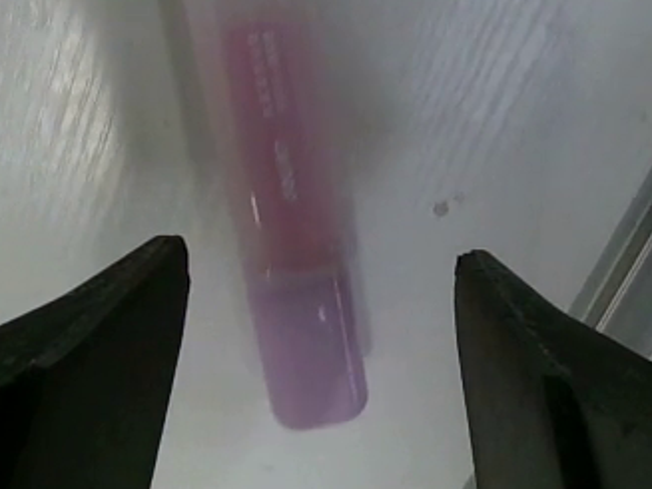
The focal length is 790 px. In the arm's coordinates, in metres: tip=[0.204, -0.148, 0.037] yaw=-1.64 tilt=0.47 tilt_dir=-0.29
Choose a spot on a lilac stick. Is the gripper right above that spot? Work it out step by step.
Lilac stick: pixel (266, 146)
Going straight down, the gripper lands at: (308, 198)
Offset right in the picture: about -0.009 m
Offset up in the picture: about 0.011 m
Picture right, in the arm's axes = (cos(yaw), sin(yaw)) = (cos(-1.64), sin(-1.64)) = (-0.069, -0.998)
Picture up, in the arm's axes = (-sin(yaw), cos(yaw)) = (0.998, -0.069)
Move = offset right * picture right + offset up * picture up = -0.009 * (-0.069, -0.998) + 0.011 * (0.998, -0.069) = (0.012, 0.008) m
Goal = tip + move = (0.204, -0.148) + (0.012, 0.008) = (0.216, -0.140) m
Distance to move = sqrt(0.012^2 + 0.008^2) = 0.014 m
Lined up (within 0.02 m)? 0.014 < 0.02, so yes
